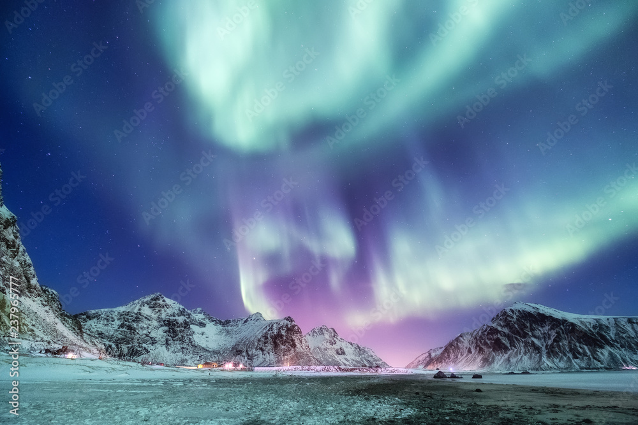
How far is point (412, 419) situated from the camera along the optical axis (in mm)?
16234

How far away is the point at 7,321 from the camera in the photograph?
60.4 metres

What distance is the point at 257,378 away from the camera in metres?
70.4

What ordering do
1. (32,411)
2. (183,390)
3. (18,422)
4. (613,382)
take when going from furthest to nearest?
(613,382)
(183,390)
(32,411)
(18,422)

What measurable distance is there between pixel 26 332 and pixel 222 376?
1862 inches

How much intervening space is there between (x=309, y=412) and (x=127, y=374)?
154 feet

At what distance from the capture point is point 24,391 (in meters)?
22.8

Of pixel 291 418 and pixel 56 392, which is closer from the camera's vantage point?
pixel 291 418

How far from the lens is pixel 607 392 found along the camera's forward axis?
116 ft

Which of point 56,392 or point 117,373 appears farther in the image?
point 117,373

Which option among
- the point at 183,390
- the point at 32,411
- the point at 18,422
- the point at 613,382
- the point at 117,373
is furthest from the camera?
the point at 613,382

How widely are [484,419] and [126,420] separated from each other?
18.8 metres

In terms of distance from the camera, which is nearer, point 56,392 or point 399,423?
point 399,423

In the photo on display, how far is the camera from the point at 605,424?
1512 cm

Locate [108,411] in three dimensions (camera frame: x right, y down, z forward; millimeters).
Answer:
(-11831, 11169, 16656)

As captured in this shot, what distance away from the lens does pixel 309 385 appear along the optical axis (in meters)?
46.1

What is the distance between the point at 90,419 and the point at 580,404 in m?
33.1

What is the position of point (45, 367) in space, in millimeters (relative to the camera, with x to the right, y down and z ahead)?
(-38565, 21870, 41875)

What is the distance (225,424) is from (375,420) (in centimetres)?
794

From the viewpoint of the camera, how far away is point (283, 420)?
51.6 feet

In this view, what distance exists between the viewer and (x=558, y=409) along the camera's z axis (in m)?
20.7

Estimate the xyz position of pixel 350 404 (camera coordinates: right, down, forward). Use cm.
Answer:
(243, 1483, 2284)

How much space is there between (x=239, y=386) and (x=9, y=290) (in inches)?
2748
